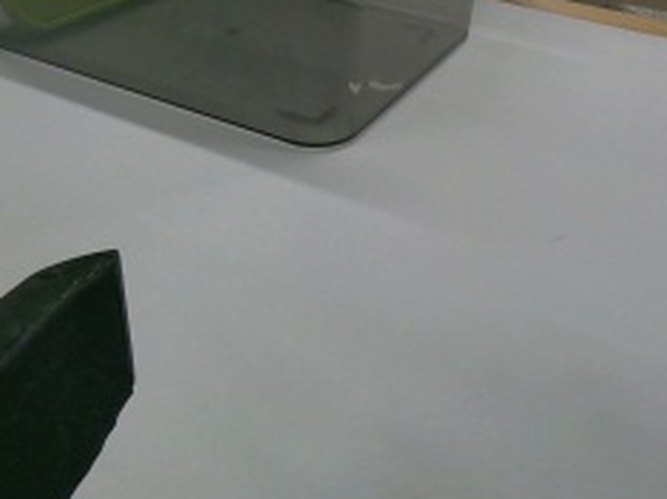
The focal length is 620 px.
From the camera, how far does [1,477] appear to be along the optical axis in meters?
0.065

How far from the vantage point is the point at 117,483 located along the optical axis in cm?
14.4

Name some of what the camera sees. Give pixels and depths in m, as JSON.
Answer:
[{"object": "box", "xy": [225, 9], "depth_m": 0.231}]

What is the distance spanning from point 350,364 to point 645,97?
22.3cm

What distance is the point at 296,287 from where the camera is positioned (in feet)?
0.634

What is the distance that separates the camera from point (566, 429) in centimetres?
15.5

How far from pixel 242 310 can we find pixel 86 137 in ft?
0.410

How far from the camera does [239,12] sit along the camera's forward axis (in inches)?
9.02

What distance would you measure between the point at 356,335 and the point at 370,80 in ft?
0.394

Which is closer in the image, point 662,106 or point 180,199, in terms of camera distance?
point 180,199

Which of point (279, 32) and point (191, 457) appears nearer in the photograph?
point (191, 457)

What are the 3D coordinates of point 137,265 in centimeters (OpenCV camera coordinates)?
(-6.3, 0.5, 20.0)

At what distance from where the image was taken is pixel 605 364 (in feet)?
0.560

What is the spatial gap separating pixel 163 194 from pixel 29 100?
0.104 meters

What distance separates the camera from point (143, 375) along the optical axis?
0.167 meters

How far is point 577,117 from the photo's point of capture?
0.280m

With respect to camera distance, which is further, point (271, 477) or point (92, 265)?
point (271, 477)

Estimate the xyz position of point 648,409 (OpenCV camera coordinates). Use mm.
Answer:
(83, 42, 159)
